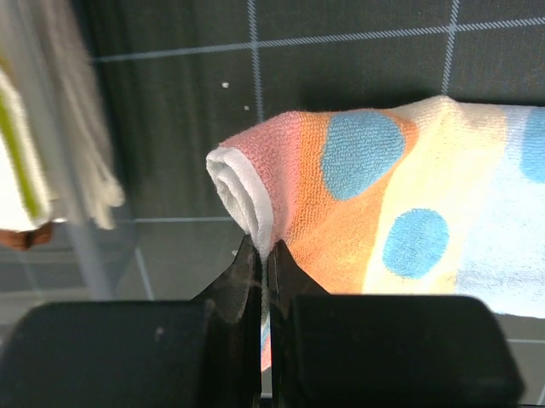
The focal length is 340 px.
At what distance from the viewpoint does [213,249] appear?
0.248 metres

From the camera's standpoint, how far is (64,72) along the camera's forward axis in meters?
0.171

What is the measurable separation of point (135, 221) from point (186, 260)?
0.047 meters

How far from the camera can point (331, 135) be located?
0.135 m

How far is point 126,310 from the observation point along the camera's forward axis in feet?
0.111

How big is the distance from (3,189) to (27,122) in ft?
0.106

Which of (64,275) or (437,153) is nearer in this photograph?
(437,153)

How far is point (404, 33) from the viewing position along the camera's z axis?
0.175 meters

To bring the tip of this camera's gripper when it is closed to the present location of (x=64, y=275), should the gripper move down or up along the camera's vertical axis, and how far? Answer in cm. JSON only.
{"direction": "down", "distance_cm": 4.0}

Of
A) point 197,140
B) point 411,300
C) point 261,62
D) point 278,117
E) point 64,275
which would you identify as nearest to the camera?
point 411,300

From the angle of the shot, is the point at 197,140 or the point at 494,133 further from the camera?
the point at 197,140

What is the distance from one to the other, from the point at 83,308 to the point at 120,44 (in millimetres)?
204

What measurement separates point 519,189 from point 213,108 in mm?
180

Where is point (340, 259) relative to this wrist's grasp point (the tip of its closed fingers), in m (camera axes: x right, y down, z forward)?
(0.038, 0.010, 0.027)

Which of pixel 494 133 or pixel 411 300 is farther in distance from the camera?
pixel 494 133

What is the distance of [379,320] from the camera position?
3.3 centimetres

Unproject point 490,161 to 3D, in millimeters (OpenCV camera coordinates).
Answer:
(115, -24, 175)

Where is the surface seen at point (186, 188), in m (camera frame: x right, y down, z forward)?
(-0.059, -0.012, 0.229)

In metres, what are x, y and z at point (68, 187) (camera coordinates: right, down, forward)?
(-0.114, -0.010, 0.185)

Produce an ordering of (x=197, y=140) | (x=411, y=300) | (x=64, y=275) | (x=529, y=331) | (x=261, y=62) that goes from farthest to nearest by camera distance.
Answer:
(x=64, y=275)
(x=529, y=331)
(x=197, y=140)
(x=261, y=62)
(x=411, y=300)

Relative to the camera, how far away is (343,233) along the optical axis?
170 millimetres

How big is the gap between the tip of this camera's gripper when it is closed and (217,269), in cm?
11.6

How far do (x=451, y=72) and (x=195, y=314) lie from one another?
19.9cm

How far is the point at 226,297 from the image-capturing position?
83mm

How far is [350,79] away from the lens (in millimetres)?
188

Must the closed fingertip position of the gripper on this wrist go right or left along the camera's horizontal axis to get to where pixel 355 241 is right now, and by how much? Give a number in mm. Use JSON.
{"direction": "right", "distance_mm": 48}

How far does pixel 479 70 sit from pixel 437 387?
0.650 ft
